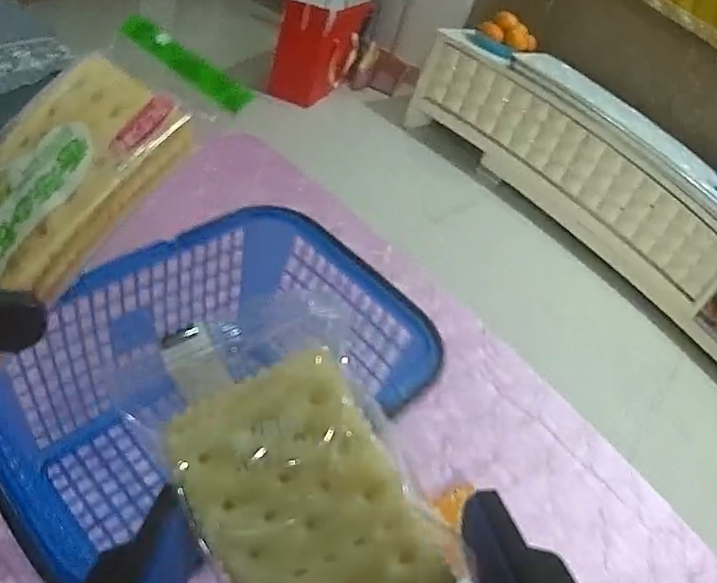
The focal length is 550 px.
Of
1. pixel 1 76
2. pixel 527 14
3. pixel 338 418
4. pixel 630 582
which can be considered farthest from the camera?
pixel 527 14

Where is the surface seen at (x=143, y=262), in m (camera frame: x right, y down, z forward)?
(-0.133, -0.020, 0.323)

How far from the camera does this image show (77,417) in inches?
13.52

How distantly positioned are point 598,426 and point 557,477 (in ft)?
2.555

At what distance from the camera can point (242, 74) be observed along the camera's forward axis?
6.097 ft

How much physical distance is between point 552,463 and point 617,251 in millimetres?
1234

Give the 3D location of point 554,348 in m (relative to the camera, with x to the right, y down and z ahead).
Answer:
(0.474, 0.128, 1.254)

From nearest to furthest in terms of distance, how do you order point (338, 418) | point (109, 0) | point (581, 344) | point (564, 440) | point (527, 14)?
point (338, 418)
point (564, 440)
point (581, 344)
point (527, 14)
point (109, 0)

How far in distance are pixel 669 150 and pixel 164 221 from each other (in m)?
1.413

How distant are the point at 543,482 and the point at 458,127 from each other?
1.477 m

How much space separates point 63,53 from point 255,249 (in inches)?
28.19

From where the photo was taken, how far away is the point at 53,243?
11.4 centimetres

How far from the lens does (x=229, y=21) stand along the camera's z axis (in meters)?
2.260

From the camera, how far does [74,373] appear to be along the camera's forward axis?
1.066ft

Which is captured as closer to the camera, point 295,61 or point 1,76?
point 1,76

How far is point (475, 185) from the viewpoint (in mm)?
1679

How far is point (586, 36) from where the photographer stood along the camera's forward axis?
1628mm

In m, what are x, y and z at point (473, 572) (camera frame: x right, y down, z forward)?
(0.023, 0.055, 0.096)

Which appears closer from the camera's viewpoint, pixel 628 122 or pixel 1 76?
pixel 1 76

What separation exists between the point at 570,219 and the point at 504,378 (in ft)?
3.987

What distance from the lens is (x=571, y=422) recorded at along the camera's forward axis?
49.3 cm

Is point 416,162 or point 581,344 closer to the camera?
point 581,344

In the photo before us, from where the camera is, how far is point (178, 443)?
0.103 meters
